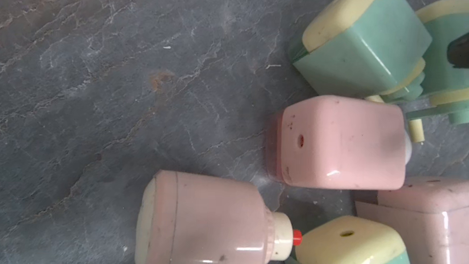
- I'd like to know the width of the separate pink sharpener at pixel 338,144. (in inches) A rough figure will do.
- ~2 in
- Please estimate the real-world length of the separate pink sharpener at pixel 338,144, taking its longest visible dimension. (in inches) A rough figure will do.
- ~4 in
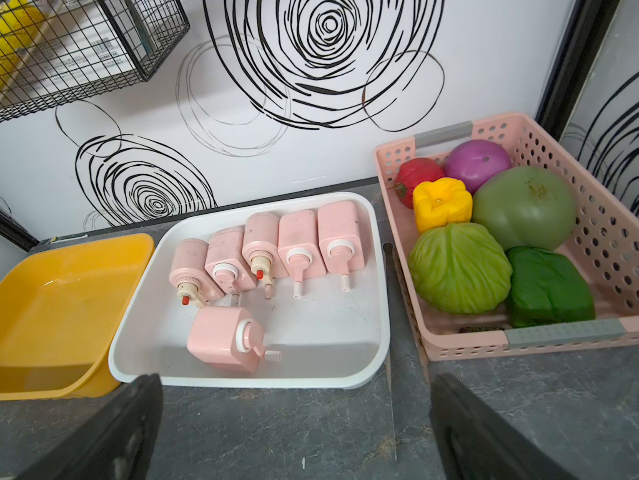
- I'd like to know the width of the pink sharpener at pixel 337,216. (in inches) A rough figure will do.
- ~2 in
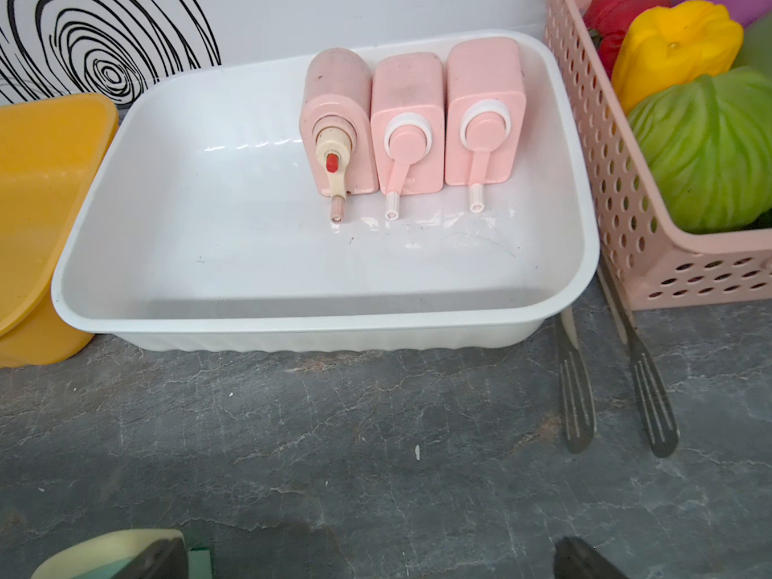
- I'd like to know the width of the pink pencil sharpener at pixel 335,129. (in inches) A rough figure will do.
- ~2 in
